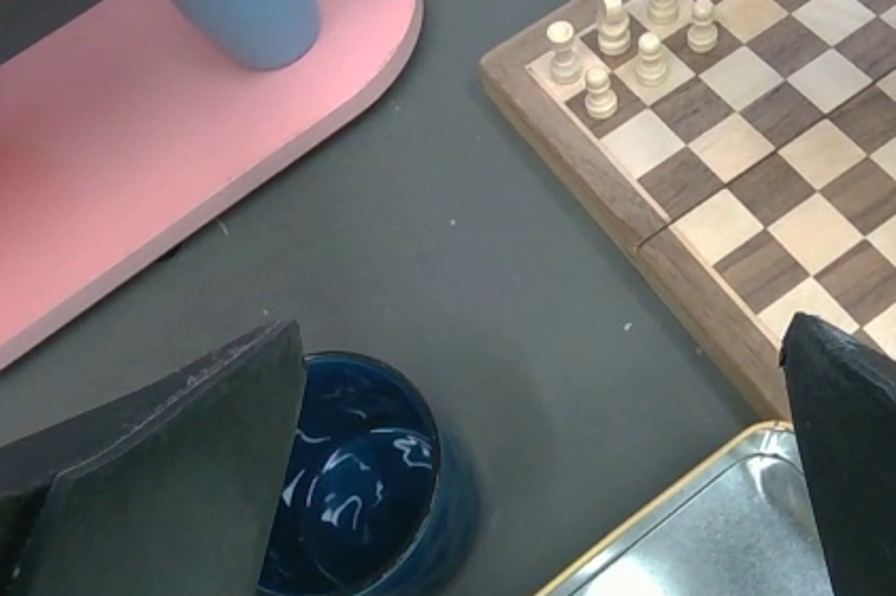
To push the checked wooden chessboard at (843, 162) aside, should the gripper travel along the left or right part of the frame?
Right.
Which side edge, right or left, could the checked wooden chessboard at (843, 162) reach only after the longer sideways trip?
Left.
